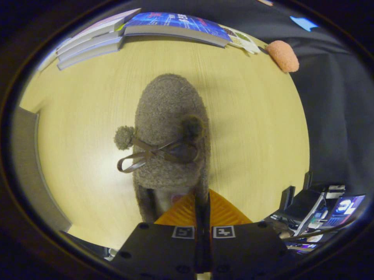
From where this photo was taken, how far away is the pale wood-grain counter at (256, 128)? 23.6cm
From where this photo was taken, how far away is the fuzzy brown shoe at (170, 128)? 9.7cm
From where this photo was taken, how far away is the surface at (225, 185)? 20.2cm
